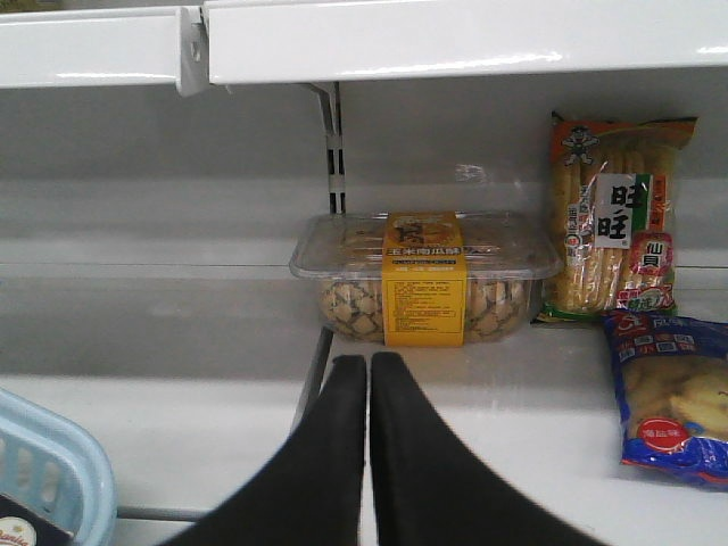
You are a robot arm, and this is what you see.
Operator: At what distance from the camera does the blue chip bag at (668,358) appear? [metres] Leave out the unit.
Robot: 0.436
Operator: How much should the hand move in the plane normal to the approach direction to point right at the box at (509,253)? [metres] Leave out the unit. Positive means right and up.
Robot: +0.132, -0.108
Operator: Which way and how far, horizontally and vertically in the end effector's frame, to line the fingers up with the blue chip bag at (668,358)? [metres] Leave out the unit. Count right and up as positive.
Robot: +0.235, -0.159
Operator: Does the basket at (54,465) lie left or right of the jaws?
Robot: left
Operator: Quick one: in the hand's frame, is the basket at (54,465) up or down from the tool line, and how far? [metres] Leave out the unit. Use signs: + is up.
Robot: -0.147
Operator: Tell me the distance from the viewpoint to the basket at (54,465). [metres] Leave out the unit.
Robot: 0.310
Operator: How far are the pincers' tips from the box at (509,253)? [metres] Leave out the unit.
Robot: 0.407
